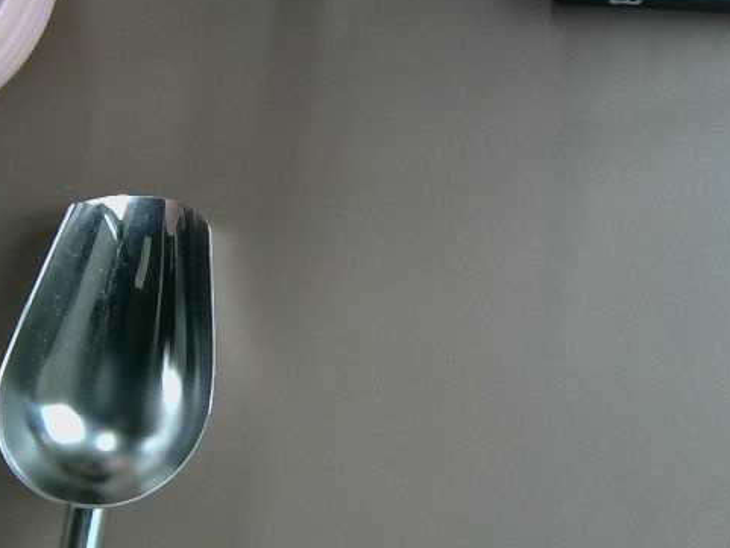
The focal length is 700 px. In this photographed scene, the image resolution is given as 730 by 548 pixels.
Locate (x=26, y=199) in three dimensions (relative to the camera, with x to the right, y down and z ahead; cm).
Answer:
(-17.4, -3.8, 35.8)

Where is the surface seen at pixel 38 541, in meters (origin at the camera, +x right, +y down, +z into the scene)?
(-0.166, 0.136, 0.352)

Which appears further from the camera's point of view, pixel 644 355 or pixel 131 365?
pixel 644 355

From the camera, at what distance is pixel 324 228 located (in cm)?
36.2

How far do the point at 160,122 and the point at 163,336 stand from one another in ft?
0.365

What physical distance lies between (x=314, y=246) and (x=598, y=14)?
0.628 feet

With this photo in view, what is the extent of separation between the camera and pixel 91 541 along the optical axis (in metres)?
0.320

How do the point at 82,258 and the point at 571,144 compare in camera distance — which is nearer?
the point at 82,258

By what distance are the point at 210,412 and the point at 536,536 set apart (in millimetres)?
178

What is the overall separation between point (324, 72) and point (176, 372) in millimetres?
170

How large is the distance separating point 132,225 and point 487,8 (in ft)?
0.701

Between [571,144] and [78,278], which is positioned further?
[571,144]

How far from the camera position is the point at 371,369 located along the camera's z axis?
1.182ft

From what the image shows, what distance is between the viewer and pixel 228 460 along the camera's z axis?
14.03 inches

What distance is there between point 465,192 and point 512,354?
0.087 m

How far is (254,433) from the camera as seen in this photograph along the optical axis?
1.172 ft

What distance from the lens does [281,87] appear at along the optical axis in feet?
1.194

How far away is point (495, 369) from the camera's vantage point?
0.362 m

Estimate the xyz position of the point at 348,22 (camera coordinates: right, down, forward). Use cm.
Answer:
(-0.9, -13.1, 36.6)

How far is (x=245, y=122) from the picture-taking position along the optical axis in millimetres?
363

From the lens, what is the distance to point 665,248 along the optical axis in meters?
0.367
